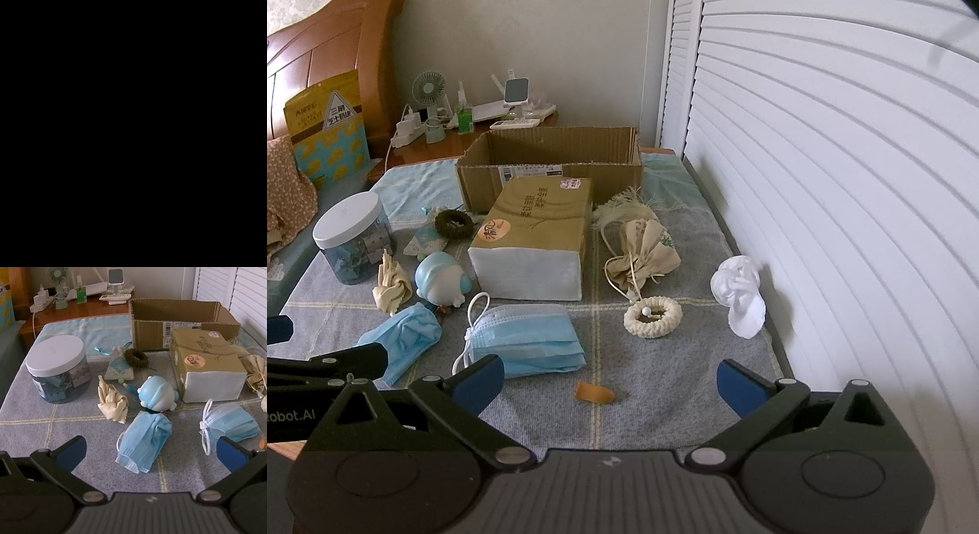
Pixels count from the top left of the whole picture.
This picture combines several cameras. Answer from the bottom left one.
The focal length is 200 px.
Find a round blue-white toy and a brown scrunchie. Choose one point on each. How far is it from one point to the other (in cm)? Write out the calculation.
Round blue-white toy: at (158, 395), depth ~ 25.7 cm
Brown scrunchie: at (136, 358), depth ~ 36.1 cm
Offset in the image plane ~ 7.4 cm
Depth offset = 36.1 - 25.7 = 10.4 cm
Total distance = sqrt(offset in the image plane**2 + depth offset**2) = sqrt(7.4**2 + 10.4**2) = 12.8 cm
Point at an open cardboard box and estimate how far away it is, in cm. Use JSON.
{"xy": [181, 325], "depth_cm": 35.9}
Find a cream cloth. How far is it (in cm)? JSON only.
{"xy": [112, 403], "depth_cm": 25.9}
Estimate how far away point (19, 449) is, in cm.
22.6
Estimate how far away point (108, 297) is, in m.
0.764
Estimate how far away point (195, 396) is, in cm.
28.7
